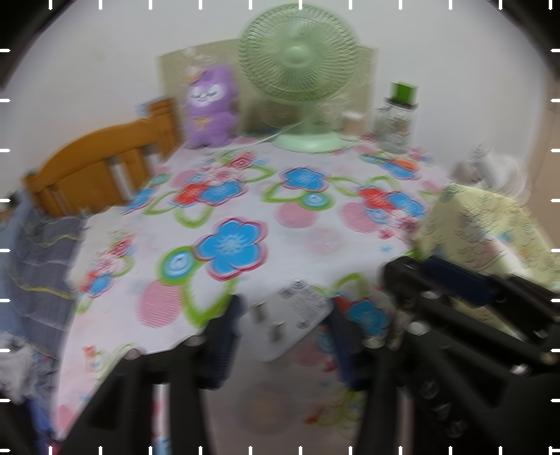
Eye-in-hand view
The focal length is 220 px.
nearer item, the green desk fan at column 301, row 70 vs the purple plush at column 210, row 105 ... the green desk fan
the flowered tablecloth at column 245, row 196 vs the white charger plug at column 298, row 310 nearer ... the white charger plug
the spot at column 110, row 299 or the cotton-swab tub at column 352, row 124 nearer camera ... the spot at column 110, row 299
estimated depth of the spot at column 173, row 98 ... 44 cm
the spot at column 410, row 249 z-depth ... 24 cm
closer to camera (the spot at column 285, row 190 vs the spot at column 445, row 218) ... the spot at column 445, row 218
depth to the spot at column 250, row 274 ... 22 cm
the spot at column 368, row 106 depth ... 49 cm
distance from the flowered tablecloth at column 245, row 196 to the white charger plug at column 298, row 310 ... 24 cm
